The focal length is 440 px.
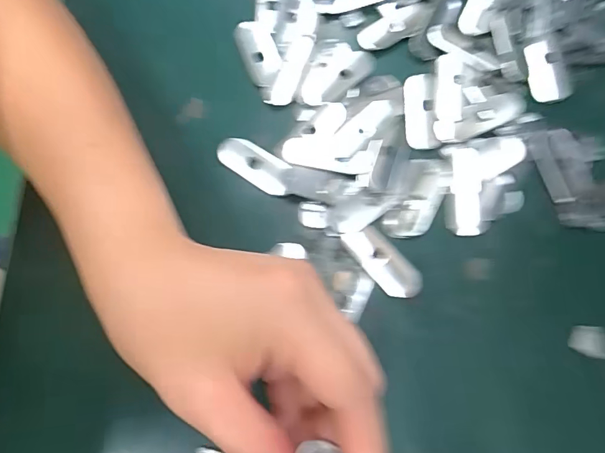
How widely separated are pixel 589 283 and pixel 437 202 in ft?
0.312

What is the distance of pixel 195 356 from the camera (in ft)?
0.468

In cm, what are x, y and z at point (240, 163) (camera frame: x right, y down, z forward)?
(-3.8, -3.9, 27.0)

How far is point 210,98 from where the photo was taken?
28.2 cm

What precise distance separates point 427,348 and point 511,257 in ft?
0.237

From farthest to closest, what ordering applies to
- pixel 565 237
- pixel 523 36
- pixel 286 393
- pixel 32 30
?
pixel 523 36 > pixel 565 237 > pixel 32 30 > pixel 286 393

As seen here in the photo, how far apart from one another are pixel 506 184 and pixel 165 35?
0.243 metres

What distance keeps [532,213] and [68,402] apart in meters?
0.338

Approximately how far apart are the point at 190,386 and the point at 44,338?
0.236 m

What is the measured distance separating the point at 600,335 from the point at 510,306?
48mm

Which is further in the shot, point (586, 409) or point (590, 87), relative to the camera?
point (590, 87)

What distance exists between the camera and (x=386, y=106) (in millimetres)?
275

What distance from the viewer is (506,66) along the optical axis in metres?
0.278

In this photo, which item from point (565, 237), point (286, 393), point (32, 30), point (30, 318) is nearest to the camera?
point (286, 393)

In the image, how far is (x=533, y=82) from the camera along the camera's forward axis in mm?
279

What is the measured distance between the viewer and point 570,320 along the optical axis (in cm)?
24.4

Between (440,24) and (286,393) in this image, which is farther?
(440,24)

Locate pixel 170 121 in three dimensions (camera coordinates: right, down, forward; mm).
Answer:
(-84, -67, 278)

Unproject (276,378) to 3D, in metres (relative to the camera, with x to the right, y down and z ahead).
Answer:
(-0.011, 0.060, 0.174)

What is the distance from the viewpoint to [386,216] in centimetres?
25.4

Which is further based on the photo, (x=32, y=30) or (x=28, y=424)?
(x=28, y=424)

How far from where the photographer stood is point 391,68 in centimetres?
28.5

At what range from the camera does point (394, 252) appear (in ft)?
0.827
